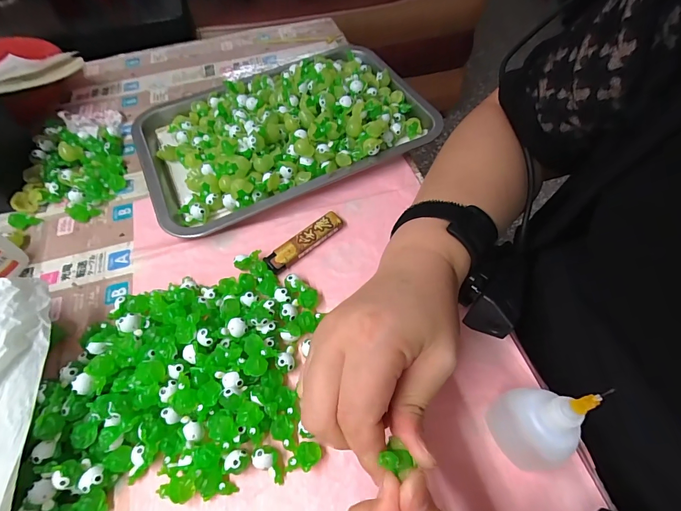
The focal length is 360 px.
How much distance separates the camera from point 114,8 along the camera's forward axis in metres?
0.841

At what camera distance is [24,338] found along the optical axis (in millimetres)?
236

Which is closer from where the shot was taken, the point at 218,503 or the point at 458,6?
the point at 218,503

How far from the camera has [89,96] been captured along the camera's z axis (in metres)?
0.464

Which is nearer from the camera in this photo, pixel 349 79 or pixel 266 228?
pixel 266 228

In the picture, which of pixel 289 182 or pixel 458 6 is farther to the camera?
pixel 458 6

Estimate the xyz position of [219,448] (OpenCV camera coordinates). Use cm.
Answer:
(-7.9, 12.7, 23.4)

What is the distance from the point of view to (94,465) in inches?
9.13

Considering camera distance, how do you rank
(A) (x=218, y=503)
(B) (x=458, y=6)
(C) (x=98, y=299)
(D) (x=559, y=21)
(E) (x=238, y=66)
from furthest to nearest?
(D) (x=559, y=21), (B) (x=458, y=6), (E) (x=238, y=66), (C) (x=98, y=299), (A) (x=218, y=503)

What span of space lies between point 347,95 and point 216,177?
0.161 m

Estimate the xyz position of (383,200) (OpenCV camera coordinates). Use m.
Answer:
(0.043, -0.055, 0.359)

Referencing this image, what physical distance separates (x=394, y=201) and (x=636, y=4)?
0.692 feet

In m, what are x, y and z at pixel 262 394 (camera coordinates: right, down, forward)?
(-0.053, 0.095, 0.245)

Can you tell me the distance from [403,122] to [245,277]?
24.1cm

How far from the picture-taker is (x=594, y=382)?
0.807ft

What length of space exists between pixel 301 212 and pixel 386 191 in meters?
0.088

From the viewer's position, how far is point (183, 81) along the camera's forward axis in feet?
1.552

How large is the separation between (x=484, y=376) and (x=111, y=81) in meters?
0.565

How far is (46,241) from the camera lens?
348mm

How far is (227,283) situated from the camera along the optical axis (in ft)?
0.990

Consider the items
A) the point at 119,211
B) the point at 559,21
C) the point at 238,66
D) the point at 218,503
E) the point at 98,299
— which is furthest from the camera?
the point at 559,21

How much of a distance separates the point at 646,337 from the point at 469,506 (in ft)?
0.521

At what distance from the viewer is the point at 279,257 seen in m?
0.316
